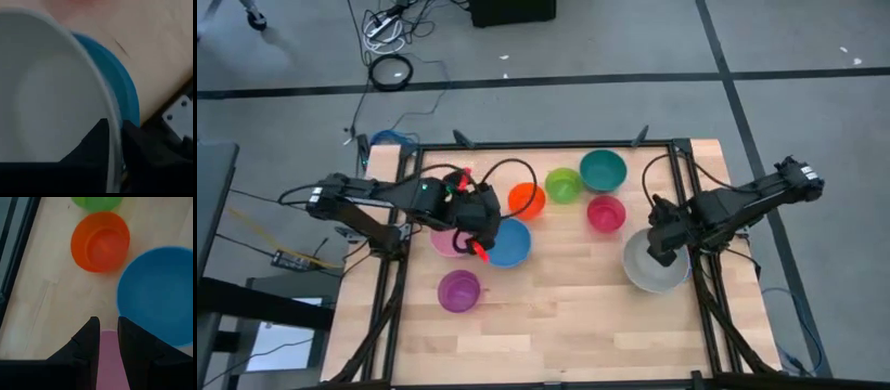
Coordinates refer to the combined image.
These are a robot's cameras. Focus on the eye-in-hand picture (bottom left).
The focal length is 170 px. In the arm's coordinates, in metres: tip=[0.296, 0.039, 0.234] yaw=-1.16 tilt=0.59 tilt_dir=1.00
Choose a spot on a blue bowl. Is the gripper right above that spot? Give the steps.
Blue bowl: at (171, 296)
Where the gripper would land: (141, 320)
Gap right in the picture ≈ 0.051 m
Gap up in the picture ≈ 0.041 m
Picture right, in the arm's axes = (cos(yaw), sin(yaw)) = (cos(-1.16), sin(-1.16)) = (0.399, -0.917)
Picture up, in the arm's axes = (-sin(yaw), cos(yaw)) = (0.917, 0.399)
Move = gap right × picture right + gap up × picture up = 0.051 × (0.399, -0.917) + 0.041 × (0.917, 0.399) = (0.058, -0.030) m
Target = tip + move = (0.296, 0.039) + (0.058, -0.030) = (0.354, 0.009) m
Length of the move = √(0.058² + (-0.030)²) = 0.065 m
Lined up (within 0.02 m)? 0.065 ≥ 0.02, so no
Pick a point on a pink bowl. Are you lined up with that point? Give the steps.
Pink bowl: at (110, 358)
Where the gripper would land: (141, 320)
Gap right in the picture ≈ -0.061 m
Gap up in the picture ≈ -0.072 m
Picture right, in the arm's axes = (cos(yaw), sin(yaw)) = (cos(-1.16), sin(-1.16)) = (0.399, -0.917)
Picture up, in the arm's axes = (-sin(yaw), cos(yaw)) = (0.917, 0.399)
Move = gap right × picture right + gap up × picture up = -0.061 × (0.399, -0.917) + (-0.072) × (0.917, 0.399) = (-0.090, 0.027) m
Target = tip + move = (0.296, 0.039) + (-0.090, 0.027) = (0.206, 0.066) m
Length of the move = √((-0.090)² + 0.027²) = 0.094 m
Lined up (within 0.02 m)? 0.094 ≥ 0.02, so no
